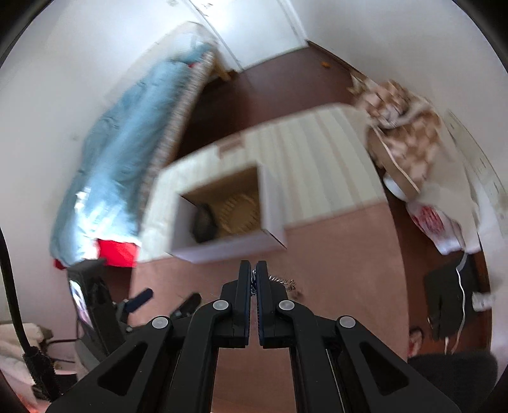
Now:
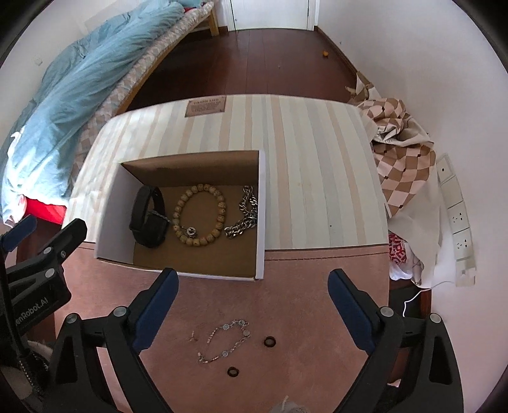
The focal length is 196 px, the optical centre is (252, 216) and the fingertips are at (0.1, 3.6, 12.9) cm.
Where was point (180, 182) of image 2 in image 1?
[222, 197]
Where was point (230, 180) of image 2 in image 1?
[254, 188]
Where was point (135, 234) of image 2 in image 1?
[195, 238]
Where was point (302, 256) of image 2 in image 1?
[311, 225]
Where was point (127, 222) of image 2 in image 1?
[189, 232]
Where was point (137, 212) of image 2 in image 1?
[194, 223]
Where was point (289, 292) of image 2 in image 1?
[306, 252]
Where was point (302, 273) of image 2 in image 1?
[313, 236]
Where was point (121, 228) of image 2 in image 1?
[185, 239]
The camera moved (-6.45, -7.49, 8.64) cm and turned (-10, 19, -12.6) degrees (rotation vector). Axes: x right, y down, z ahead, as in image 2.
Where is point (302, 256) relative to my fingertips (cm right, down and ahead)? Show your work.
Match in image 1: (311, 225)
Lens distortion: small
Without the rotation = (311, 225) rotated by (10, -19, 12.6) degrees = (245, 196)
Shift in y = 196 - 256 = -60 px
Pixels from centre = 196 - 216 = -20 px
Depth = (focal length · move down - pixels from centre · move ahead) / shift = (196 · (-7.49) - (-20) · 8.64) / (-60) = (-1468.04 - (-172.8)) / (-60) = -1295.24 / (-60) = 21.6 cm
Right of the camera ≈ 5.7 cm
Down from the camera ≈ 4.7 cm
Offset = (right, down, depth) - fingertips = (5.7, 4.7, 21.6) - (0.1, 3.6, 12.9) = (5.6, 1.1, 8.7) cm
Between the fingers? no
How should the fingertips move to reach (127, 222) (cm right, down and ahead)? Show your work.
Match in image 1: (189, 232)
Lens distortion: noticeable, but triangulation still works here
Without the rotation = (189, 232) rotated by (10, -19, 12.6) degrees = (106, 172)
Shift in y = 172 - 222 = -50 px
Pixels from centre = 172 - 216 = -44 px
Depth = (focal length · move down - pixels from centre · move ahead) / shift = (196 · (-7.49) - (-44) · 8.64) / (-50) = (-1468.04 - (-380.16)) / (-50) = -1087.88 / (-50) = 21.8 cm
Right of the camera ≈ -16.2 cm
Down from the camera ≈ 0.8 cm
Offset = (right, down, depth) - fingertips = (-16.2, 0.8, 21.8) - (0.1, 3.6, 12.9) = (-16.3, -2.8, 8.9) cm
Between the fingers? no
